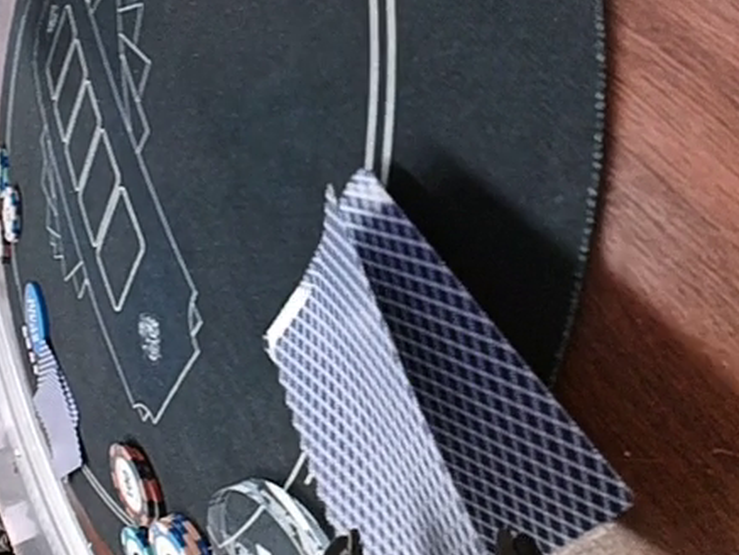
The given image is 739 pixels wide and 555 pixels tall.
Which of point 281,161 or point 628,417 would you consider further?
point 281,161

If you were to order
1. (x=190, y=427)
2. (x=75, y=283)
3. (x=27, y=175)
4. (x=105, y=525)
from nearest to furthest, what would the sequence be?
1. (x=190, y=427)
2. (x=75, y=283)
3. (x=105, y=525)
4. (x=27, y=175)

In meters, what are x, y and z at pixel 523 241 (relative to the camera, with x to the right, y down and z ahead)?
(0.028, -0.007, 0.101)

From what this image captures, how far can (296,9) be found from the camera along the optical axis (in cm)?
13.6

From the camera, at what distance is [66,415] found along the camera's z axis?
0.314 m

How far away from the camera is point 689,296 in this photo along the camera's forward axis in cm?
8.3

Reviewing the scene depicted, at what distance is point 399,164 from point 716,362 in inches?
2.88

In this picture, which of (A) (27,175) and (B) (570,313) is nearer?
(B) (570,313)

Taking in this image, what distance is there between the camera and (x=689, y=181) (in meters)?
0.081

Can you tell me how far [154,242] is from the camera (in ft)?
0.658

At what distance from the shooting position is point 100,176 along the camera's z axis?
235 mm

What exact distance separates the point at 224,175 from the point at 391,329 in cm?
8.3

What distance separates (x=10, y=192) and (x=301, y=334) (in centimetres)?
33.0

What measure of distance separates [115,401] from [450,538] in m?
0.210

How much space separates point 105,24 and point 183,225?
4.75 inches

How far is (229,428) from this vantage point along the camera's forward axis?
0.588 feet

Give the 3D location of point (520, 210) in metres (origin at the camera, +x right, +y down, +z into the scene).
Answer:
(0.027, -0.012, 0.101)

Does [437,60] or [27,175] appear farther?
[27,175]

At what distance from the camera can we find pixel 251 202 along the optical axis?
0.156 metres

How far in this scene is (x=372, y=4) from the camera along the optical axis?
11.9cm

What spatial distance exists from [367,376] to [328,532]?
64mm

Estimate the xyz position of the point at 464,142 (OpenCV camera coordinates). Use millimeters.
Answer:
(18, -26, 107)

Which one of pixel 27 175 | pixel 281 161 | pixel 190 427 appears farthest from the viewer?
pixel 27 175
